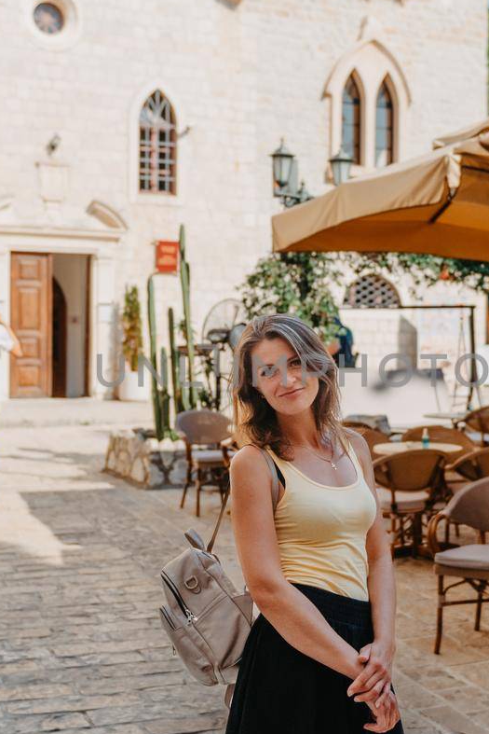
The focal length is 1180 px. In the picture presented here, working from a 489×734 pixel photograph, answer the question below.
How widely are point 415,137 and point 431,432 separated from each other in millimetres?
15363

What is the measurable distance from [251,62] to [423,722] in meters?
18.7

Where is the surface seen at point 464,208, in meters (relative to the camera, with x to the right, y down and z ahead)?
(1.37, -0.99, 7.31)

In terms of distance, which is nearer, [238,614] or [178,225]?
[238,614]

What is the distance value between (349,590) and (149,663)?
10.7ft

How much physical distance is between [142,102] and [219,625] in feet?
63.5

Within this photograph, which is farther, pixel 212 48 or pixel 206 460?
pixel 212 48

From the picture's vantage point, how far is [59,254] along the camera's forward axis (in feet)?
72.3

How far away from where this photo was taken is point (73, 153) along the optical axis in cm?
2065

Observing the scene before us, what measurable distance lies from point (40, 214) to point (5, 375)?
2826 millimetres

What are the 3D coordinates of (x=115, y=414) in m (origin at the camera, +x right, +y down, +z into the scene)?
(-2.02, 0.75, 18.79)

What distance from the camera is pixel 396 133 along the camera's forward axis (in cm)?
2326

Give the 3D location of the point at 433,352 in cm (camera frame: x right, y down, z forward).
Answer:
(358, -28, 2225)

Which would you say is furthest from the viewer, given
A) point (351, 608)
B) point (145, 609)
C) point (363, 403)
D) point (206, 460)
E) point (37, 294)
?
point (37, 294)

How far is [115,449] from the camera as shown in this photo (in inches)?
486

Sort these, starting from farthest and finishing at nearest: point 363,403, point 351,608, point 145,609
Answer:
point 363,403 → point 145,609 → point 351,608

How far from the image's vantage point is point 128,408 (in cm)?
1958

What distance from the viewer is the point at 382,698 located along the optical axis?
7.59ft

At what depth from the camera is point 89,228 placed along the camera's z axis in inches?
817

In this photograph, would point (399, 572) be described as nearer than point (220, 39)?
Yes

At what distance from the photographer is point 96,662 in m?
5.51

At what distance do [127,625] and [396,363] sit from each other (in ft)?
56.0

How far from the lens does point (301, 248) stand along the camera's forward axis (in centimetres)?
774
